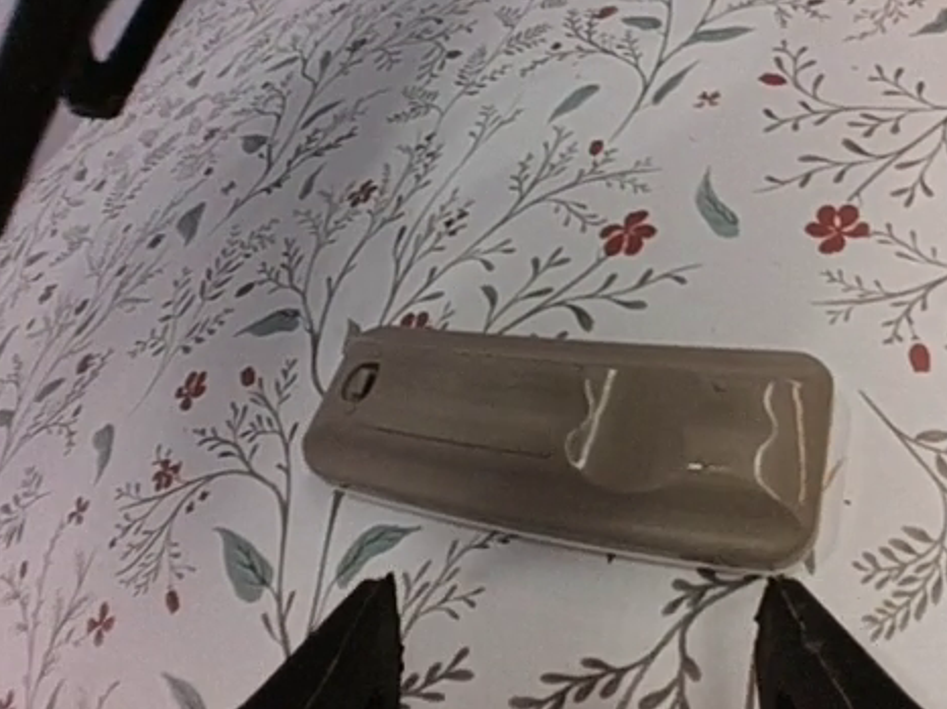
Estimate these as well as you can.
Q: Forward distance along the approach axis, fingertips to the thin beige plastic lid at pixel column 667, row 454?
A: 1.7 inches.
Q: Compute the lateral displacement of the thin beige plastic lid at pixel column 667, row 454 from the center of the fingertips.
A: Right: 0.7 inches.
